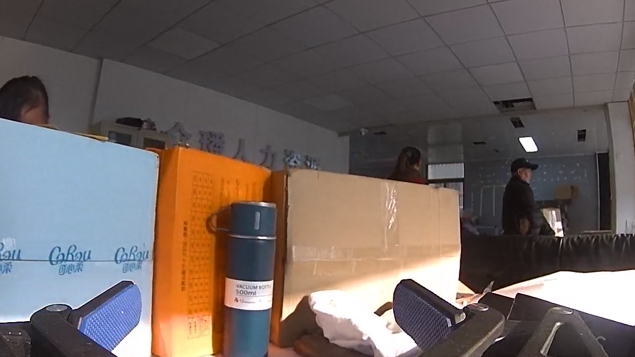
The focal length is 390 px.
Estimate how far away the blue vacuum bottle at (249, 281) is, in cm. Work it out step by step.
True span ~ 6.4 cm
Endpoints: (226, 281), (273, 283)
Apparent span = sqrt((273 - 226)**2 + (283 - 281)**2) = 47 px
Depth = focal length * true span / apparent span = 390 * 6.4 / 47 = 53.1 cm
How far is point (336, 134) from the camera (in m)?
6.253
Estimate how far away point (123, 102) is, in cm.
402.6
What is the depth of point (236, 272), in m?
0.507
